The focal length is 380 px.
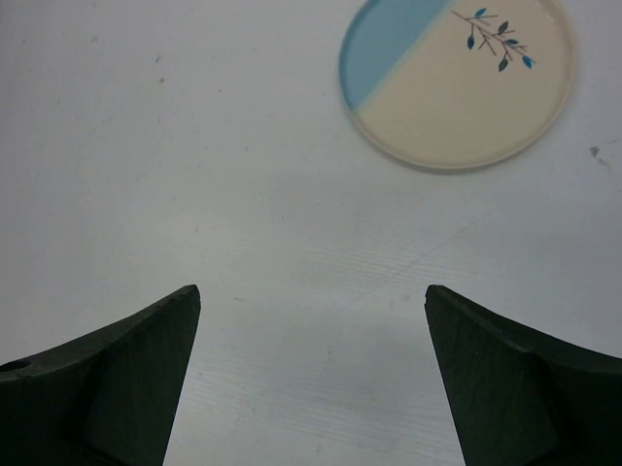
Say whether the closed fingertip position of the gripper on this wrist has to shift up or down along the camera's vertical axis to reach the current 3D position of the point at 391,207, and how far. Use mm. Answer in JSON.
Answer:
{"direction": "up", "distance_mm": 49}

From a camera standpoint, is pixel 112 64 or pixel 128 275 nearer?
pixel 128 275

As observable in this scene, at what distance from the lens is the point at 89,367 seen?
77 millimetres

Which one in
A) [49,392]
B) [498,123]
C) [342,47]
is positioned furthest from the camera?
[342,47]

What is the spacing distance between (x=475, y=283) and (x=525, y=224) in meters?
0.066

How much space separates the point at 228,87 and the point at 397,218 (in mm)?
221

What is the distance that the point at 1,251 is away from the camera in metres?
0.410

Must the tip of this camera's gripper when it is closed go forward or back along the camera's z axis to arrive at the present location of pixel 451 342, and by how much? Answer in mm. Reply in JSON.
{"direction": "back", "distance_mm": 27}

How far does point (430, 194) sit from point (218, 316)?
0.223m

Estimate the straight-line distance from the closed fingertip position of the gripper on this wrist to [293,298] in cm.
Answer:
20.1

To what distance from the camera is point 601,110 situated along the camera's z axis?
0.327 meters

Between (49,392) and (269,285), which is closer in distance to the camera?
(49,392)

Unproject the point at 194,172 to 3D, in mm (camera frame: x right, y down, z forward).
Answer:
(-122, -64, 386)

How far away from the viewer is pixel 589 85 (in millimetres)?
332

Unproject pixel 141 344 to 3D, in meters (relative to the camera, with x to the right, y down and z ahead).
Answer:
(-0.046, 0.028, 0.100)

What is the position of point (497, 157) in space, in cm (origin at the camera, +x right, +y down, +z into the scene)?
(15.7, -6.7, 32.8)

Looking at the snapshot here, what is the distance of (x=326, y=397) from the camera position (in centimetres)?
32.6

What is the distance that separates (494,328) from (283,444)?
28.6 cm

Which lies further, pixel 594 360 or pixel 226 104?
pixel 226 104

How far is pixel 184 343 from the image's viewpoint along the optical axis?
13.1cm

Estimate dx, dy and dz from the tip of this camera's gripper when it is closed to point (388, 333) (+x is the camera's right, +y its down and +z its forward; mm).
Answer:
(64, 60, 178)

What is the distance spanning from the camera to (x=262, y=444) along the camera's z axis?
0.328m

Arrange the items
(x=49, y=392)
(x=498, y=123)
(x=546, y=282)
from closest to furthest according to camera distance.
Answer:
(x=49, y=392) → (x=546, y=282) → (x=498, y=123)

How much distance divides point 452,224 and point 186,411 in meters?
0.292

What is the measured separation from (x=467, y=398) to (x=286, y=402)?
0.827 feet

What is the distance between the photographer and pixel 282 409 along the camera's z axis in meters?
0.331

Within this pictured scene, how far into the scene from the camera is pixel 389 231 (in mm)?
341
